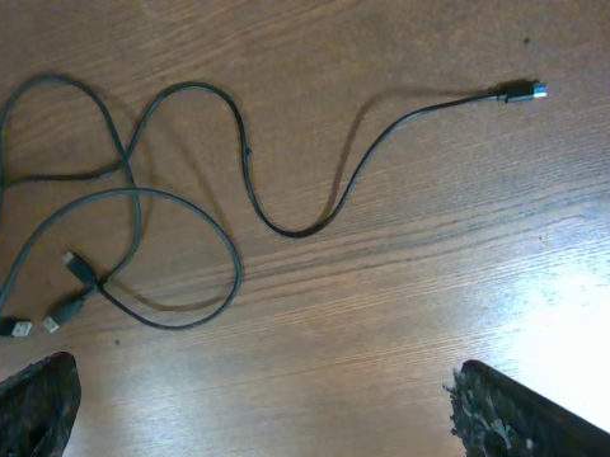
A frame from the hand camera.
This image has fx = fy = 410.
The point at (355, 114) appears at a camera distance of 11.0 inches.
As the crow flies, the point at (341, 271) to the point at (525, 32) is 7.5 inches.
Measured in 3D, the distance from the point at (291, 366) to the point at (507, 70) is 10.2 inches.
The point at (517, 320) appears at a camera distance of 12.2 inches.
The point at (507, 70) lies at roughly 10.4 inches from the camera.
The estimated depth of the point at (341, 271) from the camera is 12.2 inches.
The range from the camera to the point at (291, 366) is 13.2 inches.
The straight-line distance between the point at (315, 79) and the point at (355, 114) is 1.4 inches.
